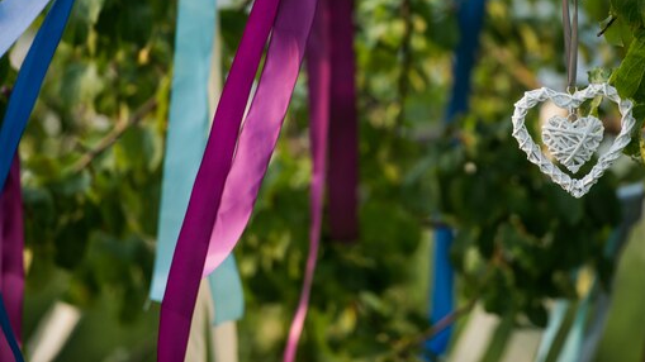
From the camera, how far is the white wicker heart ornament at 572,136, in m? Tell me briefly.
I'd estimate 1.41 metres.

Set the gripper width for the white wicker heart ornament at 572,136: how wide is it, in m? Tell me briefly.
Best guess: 0.10 metres.

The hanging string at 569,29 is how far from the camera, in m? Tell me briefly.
Approximately 1.47 metres.

